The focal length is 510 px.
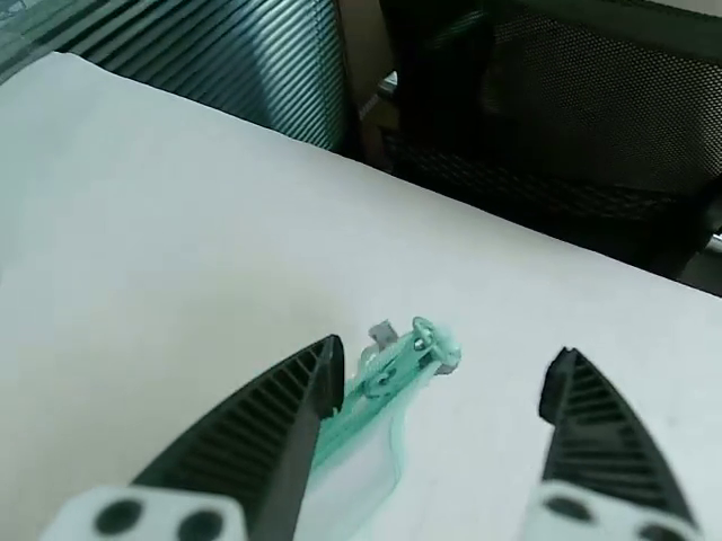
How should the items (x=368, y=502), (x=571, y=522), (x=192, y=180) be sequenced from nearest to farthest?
(x=571, y=522) < (x=368, y=502) < (x=192, y=180)

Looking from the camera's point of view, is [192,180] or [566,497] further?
[192,180]

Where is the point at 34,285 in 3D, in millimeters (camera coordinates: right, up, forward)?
(-291, -13, 440)

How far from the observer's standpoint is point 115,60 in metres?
0.757

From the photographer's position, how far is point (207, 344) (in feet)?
1.341

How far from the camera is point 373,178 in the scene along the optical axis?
0.505 meters

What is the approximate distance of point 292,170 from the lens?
0.510 metres

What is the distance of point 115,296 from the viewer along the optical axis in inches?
17.05

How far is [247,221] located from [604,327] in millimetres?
325

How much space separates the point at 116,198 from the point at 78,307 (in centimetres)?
11.9

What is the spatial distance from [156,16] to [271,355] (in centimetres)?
66.7

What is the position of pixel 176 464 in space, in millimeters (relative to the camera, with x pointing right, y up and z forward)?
(-34, -33, 88)

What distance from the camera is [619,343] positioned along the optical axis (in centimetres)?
41.0

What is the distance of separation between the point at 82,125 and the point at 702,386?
636 millimetres

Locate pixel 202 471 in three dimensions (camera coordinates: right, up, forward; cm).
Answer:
(-2.9, -3.4, 8.7)

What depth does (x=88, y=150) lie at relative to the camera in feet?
1.736

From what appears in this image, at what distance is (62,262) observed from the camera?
1.487ft

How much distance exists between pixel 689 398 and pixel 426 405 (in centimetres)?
20.2

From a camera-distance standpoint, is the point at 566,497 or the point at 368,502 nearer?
the point at 566,497

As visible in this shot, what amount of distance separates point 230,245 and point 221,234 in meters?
0.015

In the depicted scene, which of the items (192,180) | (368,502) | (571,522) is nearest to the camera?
(571,522)

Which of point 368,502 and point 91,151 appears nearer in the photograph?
point 368,502

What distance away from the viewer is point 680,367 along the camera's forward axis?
0.403 metres
